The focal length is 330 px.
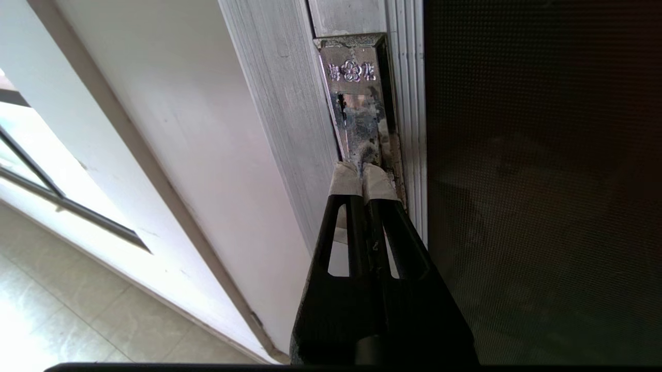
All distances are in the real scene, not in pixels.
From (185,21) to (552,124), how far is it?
0.479 metres

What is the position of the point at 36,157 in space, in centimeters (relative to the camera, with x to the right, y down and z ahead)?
(-150.4, -16.8, 167.1)

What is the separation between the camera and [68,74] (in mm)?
710

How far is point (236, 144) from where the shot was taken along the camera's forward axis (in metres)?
0.603

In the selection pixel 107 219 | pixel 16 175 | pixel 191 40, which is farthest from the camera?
pixel 16 175

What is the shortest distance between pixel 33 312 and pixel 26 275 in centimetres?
40.9

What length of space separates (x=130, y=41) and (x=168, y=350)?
1.640 m

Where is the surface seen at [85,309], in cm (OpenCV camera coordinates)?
(-147.9, 71.1, 196.9)

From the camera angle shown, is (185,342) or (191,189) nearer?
(191,189)

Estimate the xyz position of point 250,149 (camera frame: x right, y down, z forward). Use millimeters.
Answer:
(-145, -73, 589)

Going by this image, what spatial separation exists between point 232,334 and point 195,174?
1030 millimetres

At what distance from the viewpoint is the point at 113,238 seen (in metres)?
1.646

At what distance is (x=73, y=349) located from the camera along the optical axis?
5.905 feet

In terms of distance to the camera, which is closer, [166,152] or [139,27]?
[139,27]

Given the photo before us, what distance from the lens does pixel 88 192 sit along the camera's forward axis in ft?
5.152

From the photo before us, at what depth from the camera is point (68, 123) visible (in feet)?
2.971

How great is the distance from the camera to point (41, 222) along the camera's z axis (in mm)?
2483

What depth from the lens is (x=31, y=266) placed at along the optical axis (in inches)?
91.51

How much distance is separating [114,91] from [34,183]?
76.93 inches

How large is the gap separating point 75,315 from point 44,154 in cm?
100.9

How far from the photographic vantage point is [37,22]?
63.5cm

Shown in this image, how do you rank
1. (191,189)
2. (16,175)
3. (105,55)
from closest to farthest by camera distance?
(105,55) → (191,189) → (16,175)
